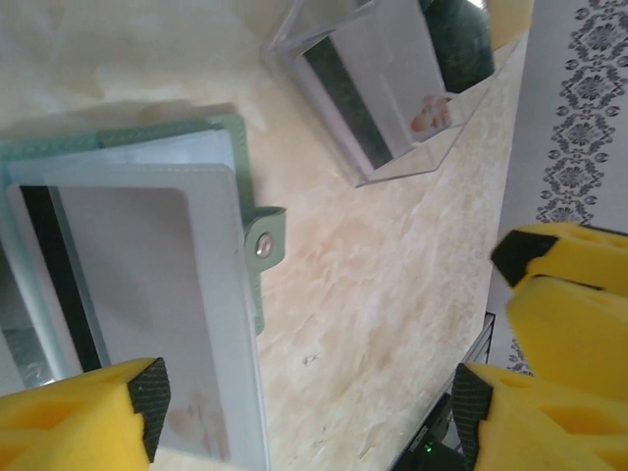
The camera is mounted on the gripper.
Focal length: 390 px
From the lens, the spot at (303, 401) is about 0.243 m away.
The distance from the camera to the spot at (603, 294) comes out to 0.094 m.
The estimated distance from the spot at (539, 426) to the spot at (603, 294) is 0.050 m.
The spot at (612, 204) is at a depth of 0.521 m.
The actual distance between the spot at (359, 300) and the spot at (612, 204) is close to 0.463 m.
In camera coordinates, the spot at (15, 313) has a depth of 0.102 m.
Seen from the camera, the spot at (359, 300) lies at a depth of 0.272 m.
